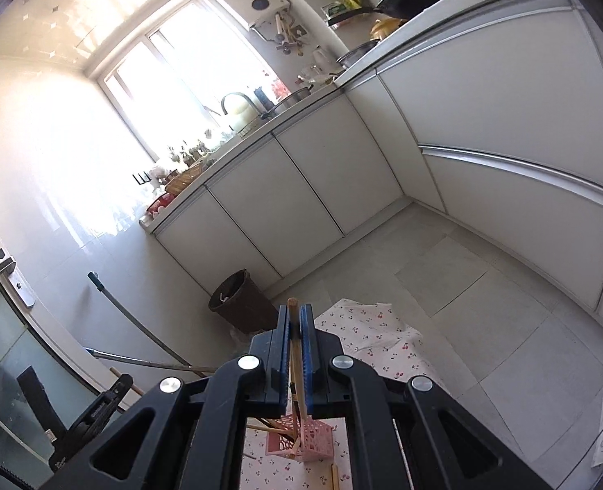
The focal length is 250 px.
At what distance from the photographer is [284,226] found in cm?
125.3

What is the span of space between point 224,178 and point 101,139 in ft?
3.066

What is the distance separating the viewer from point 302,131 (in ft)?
3.557

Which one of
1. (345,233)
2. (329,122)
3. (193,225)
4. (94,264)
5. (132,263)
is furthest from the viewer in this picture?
(345,233)

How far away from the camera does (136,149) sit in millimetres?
1448

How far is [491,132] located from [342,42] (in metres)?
1.161

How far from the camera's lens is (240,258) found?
1287 millimetres

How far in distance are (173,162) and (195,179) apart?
0.678 meters

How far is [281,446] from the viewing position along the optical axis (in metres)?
0.333

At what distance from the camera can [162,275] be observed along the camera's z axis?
107.0 cm

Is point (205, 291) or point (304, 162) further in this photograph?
point (205, 291)

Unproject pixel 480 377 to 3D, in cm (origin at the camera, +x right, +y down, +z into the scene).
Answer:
(46.7, 33.7, 46.5)

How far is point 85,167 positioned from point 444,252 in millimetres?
1701

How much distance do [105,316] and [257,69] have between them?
167.2 centimetres

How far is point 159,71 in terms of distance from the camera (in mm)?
1343

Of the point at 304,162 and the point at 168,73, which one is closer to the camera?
the point at 304,162

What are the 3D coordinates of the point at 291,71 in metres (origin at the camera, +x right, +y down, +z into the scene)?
(-0.060, -1.156, 1.396)

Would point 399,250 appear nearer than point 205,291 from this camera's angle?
Yes

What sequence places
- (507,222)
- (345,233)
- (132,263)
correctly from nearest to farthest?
(507,222) < (132,263) < (345,233)

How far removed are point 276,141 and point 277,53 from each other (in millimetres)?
851

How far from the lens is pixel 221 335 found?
47.18 inches

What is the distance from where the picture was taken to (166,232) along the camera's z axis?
118.0cm

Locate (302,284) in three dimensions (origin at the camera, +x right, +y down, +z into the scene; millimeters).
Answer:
(6, 213, 1371)
